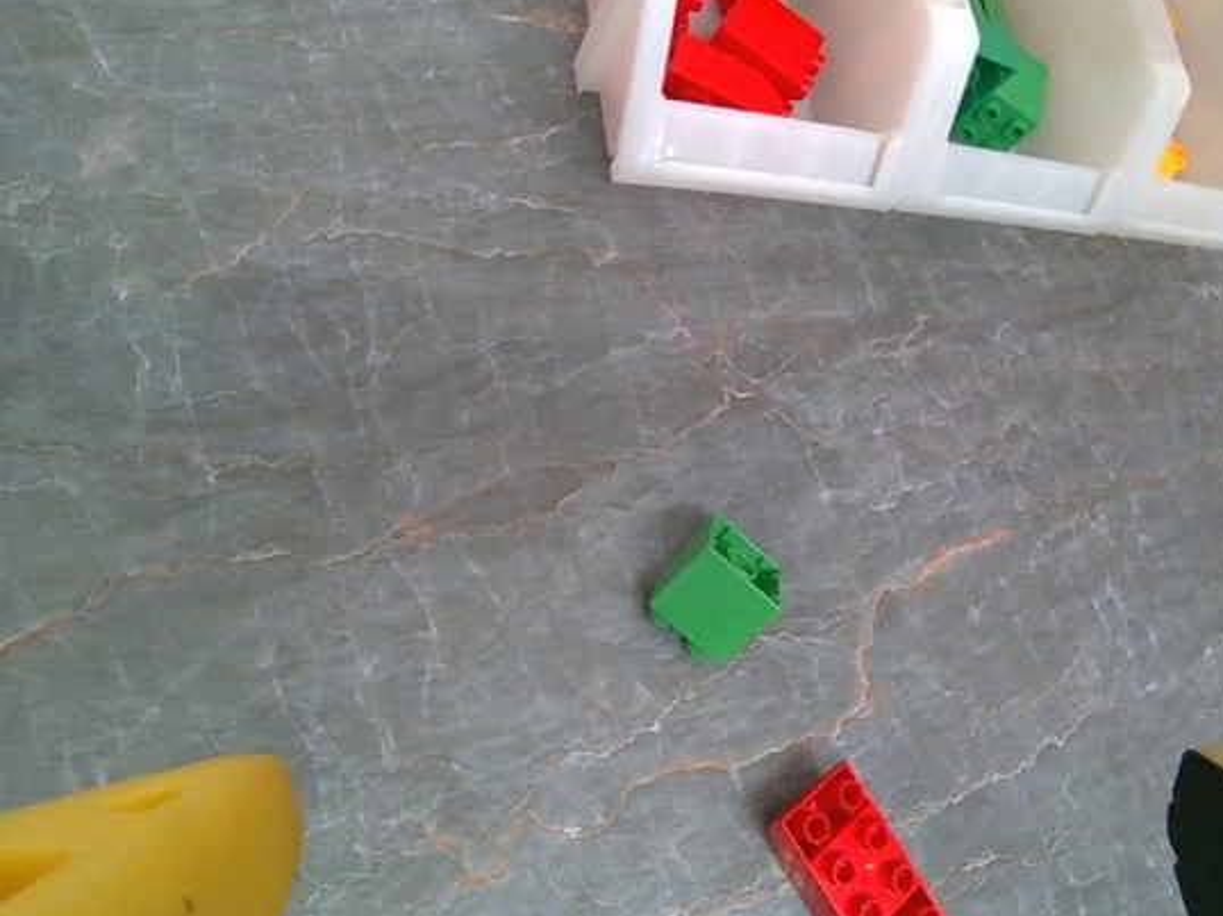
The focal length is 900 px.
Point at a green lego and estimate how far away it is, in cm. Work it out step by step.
Pixel: (719, 589)
Edge pixels: (676, 558), (758, 631)
Apparent span = √((758 - 676)² + (631 - 558)²) = 110 px
True span ≈ 3.5 cm
Distance from the camera = focal length · true span / apparent span = 900 · 3.5 / 110 = 28.6 cm
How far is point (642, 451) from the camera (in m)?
0.312
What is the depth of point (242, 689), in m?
0.240
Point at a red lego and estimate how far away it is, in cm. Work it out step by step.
Pixel: (851, 871)
Edge pixels: (810, 910), (902, 852)
Apparent span = √((902 - 810)² + (910 - 852)²) = 109 px
True span ≈ 3.5 cm
Distance from the camera = focal length · true span / apparent span = 900 · 3.5 / 109 = 28.9 cm
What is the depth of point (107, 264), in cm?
25.5
